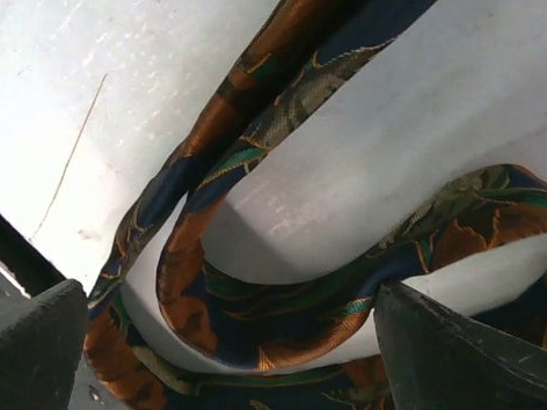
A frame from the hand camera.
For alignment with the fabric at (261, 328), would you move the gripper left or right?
right
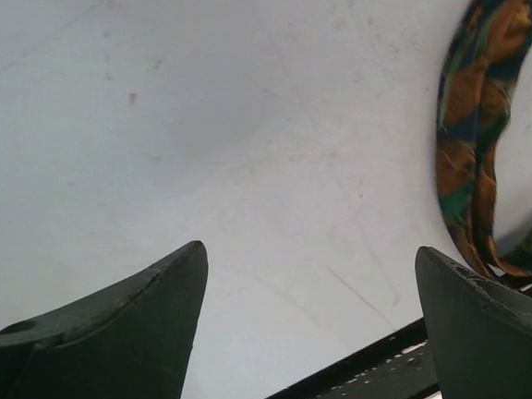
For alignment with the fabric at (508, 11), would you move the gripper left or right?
right
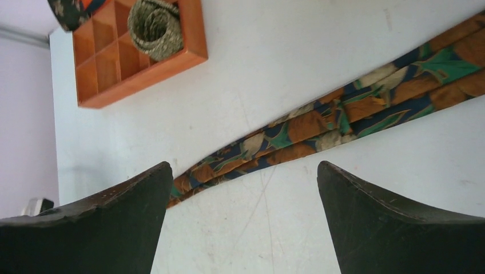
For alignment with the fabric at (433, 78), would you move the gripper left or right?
right
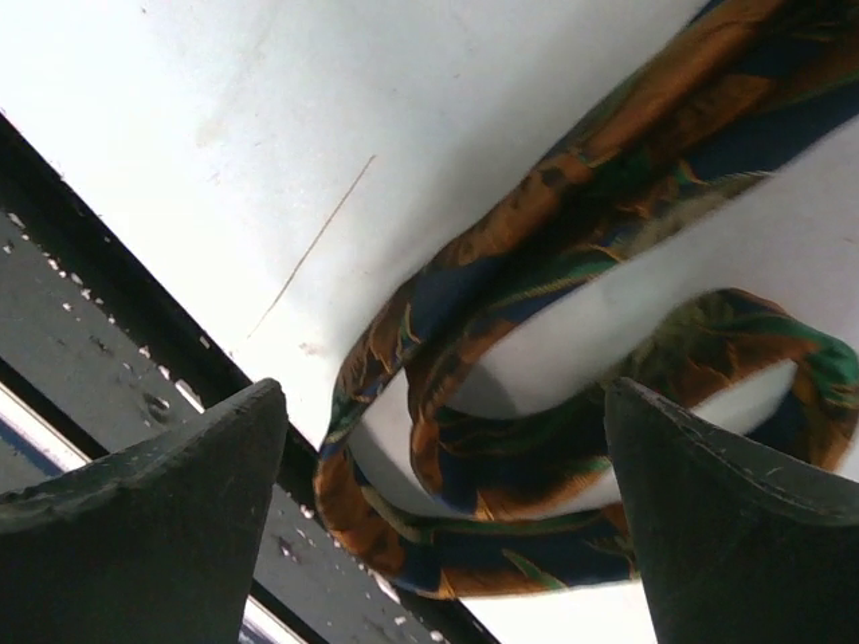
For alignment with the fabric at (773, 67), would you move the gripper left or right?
right
